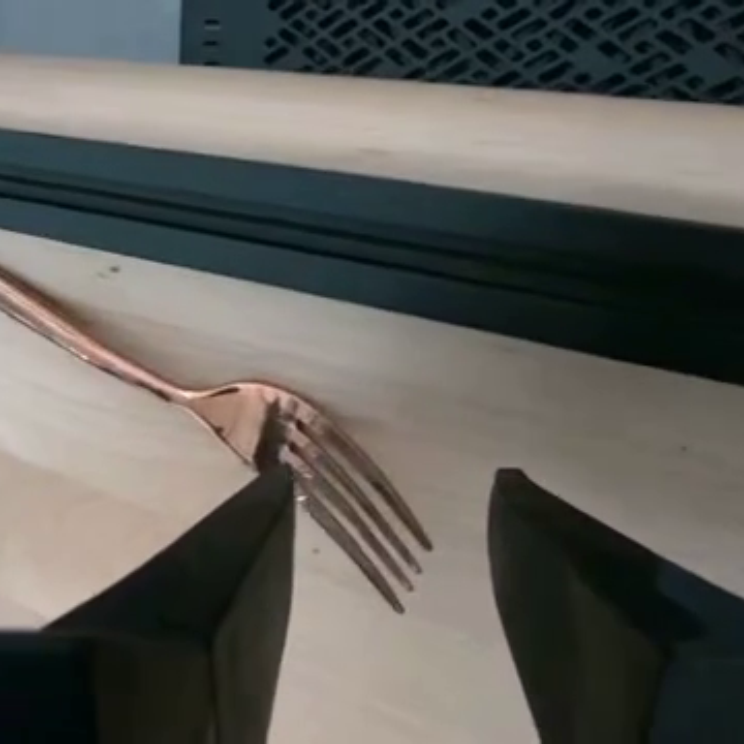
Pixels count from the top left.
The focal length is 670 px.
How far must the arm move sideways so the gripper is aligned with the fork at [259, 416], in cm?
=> 2.5 left
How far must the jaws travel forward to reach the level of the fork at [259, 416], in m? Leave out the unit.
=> 0.036
